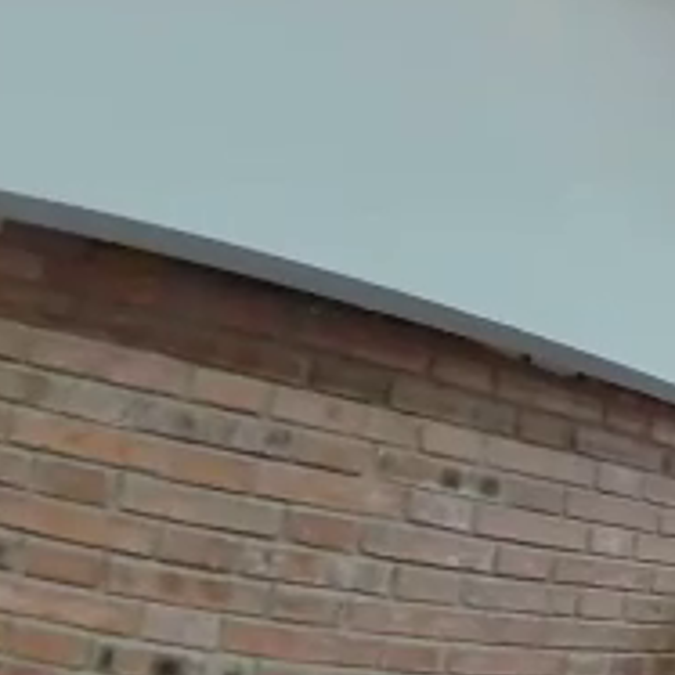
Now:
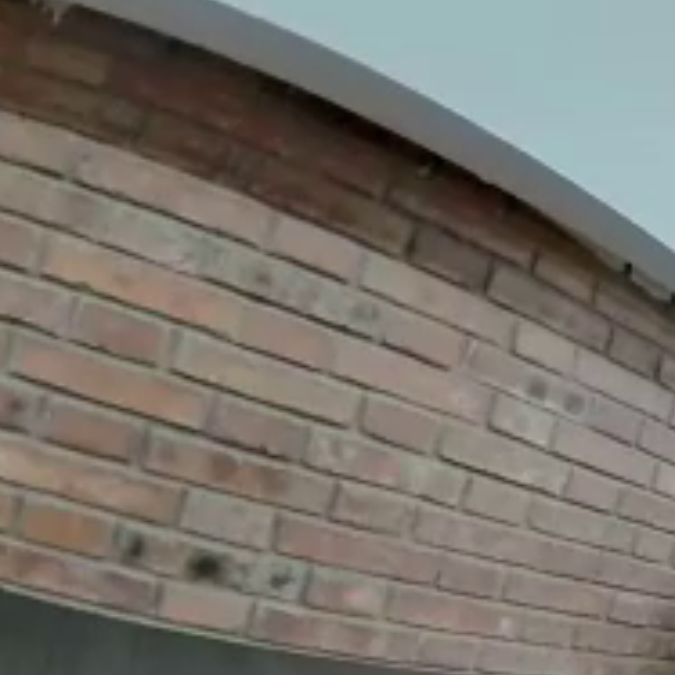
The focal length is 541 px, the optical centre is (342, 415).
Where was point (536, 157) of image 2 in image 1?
[397, 288]
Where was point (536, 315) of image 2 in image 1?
[439, 415]
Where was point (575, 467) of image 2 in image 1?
[502, 543]
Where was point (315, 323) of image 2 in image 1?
[236, 453]
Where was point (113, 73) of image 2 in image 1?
[47, 270]
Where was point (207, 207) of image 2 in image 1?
[134, 371]
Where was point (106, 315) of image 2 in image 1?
[63, 469]
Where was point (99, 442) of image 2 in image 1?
[68, 572]
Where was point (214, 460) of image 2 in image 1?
[164, 578]
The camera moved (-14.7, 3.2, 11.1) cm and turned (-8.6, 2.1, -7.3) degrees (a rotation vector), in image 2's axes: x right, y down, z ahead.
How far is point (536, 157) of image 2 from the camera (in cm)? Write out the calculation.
Same point in image 1: (397, 288)
Lens distortion: too large to triangulate
Depth by eye ~ 57.2 cm
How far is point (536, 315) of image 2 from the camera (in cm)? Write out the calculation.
Same point in image 1: (439, 415)
Lens distortion: too large to triangulate
Depth by eye ~ 74.8 cm
